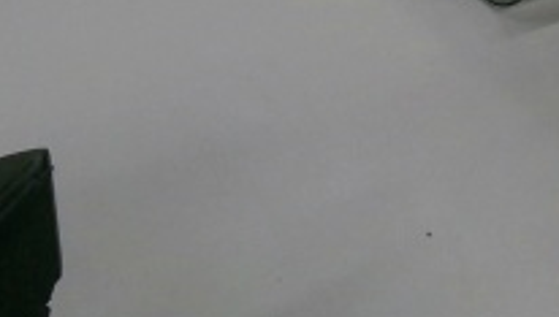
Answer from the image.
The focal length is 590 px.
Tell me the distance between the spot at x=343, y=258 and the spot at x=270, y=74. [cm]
8.4 centimeters
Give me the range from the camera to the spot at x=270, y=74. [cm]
22.9 centimeters
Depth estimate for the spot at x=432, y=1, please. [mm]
275 millimeters
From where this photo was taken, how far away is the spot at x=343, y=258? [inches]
7.0 inches
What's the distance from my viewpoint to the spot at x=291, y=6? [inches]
10.2 inches
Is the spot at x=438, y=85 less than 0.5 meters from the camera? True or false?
True
